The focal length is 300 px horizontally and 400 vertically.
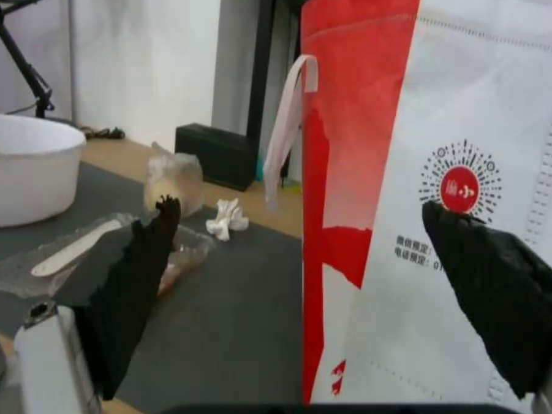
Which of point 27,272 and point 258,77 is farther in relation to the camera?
point 258,77

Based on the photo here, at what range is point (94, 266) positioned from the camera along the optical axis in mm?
77

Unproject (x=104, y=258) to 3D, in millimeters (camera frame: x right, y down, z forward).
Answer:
(-46, 10, 79)

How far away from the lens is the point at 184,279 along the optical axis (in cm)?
42.1

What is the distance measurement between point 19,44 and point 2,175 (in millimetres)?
861

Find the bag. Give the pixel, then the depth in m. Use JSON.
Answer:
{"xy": [450, 191], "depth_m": 0.174}

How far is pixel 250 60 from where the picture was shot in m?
1.05

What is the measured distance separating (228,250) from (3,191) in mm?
322

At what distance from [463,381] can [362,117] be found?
0.14 m

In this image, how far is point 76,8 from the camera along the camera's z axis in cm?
97.2

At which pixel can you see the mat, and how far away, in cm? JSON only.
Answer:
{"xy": [230, 307], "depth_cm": 39.5}

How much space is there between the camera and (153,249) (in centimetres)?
9.6

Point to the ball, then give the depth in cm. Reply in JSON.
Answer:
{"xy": [173, 178], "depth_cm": 53.9}

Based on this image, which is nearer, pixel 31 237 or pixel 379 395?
pixel 379 395

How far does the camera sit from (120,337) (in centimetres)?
7.8

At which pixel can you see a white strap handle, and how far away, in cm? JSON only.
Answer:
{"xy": [287, 119], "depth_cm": 25.6}

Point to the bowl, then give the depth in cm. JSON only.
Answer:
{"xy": [27, 165], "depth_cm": 43.1}

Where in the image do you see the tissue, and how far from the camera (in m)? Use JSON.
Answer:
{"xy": [226, 219], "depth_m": 0.544}

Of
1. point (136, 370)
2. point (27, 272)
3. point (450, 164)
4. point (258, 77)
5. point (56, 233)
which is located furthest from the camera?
point (258, 77)

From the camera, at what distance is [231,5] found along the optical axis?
878mm

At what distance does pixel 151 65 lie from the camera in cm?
92.6

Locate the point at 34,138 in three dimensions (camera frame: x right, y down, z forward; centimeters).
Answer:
(-44.7, -9.4, 54.9)

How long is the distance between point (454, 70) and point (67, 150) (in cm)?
52.8
